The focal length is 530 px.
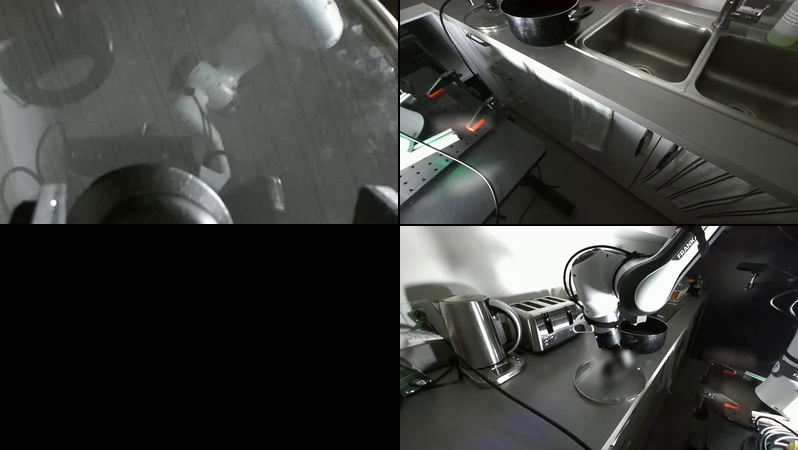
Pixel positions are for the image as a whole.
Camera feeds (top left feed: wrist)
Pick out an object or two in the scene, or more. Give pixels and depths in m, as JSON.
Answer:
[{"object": "lid", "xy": [142, 121], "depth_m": 0.214}]

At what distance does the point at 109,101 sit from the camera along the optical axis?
0.21m

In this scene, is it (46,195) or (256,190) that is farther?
(256,190)

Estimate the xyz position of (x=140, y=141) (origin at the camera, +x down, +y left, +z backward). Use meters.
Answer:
(0.012, 0.024, -0.214)

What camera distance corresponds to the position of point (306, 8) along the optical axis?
0.738ft

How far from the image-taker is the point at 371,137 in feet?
0.75

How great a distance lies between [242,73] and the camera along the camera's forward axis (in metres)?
0.22

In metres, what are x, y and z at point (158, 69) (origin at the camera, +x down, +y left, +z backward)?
(-0.017, 0.017, -0.215)

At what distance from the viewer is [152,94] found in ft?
0.70

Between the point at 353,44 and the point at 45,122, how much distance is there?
12.8cm

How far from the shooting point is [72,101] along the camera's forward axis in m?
0.21

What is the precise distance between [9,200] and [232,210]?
9.1cm

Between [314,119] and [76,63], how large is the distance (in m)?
0.10

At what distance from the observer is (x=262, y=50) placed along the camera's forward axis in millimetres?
222

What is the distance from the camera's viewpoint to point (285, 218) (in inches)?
8.75

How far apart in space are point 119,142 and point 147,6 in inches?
2.20

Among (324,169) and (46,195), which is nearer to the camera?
(46,195)
